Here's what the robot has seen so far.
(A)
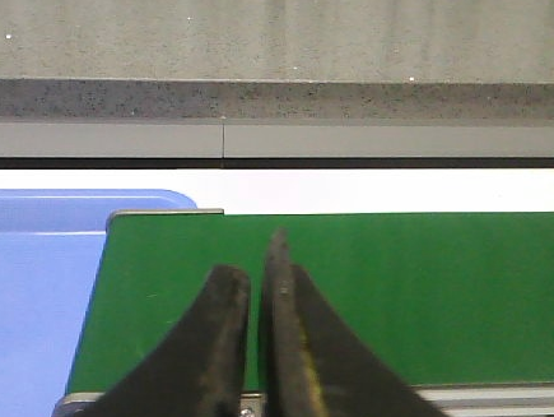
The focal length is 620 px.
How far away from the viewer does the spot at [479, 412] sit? Roughly 32.8 centimetres from the viewpoint.
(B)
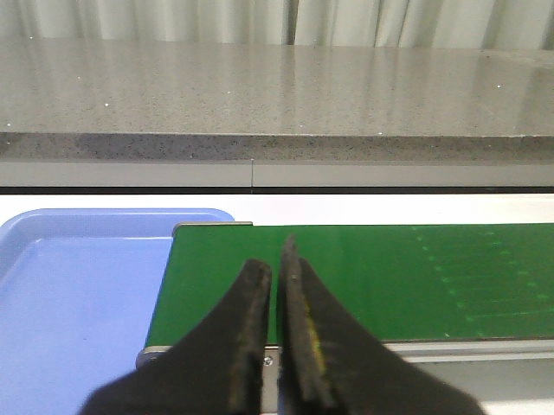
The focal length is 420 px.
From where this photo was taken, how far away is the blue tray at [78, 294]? Its depth is about 42.9 centimetres.
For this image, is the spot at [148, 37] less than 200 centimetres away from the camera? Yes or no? Yes
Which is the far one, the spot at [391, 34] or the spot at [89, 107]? The spot at [391, 34].
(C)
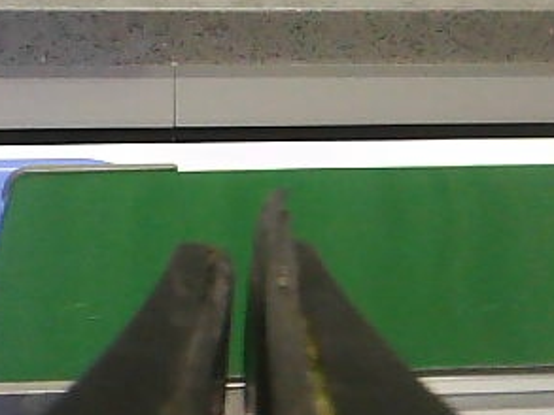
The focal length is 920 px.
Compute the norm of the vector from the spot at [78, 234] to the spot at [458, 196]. About 17.1 centimetres apart.
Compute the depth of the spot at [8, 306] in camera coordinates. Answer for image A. It's about 43.9 centimetres away.
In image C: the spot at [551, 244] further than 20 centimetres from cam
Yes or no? Yes
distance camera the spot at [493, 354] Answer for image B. The depth is 31.9 centimetres.
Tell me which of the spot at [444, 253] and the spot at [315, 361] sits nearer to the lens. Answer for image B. The spot at [315, 361], by the look of it.
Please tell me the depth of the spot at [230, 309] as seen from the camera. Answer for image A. Close to 9.9 centimetres.
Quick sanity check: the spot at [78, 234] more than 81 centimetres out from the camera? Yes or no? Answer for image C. No
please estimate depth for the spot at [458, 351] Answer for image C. That's 33.1 centimetres.
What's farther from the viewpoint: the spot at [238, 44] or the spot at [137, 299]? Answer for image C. It's the spot at [238, 44].
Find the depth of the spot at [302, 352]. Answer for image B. 7.6 centimetres.
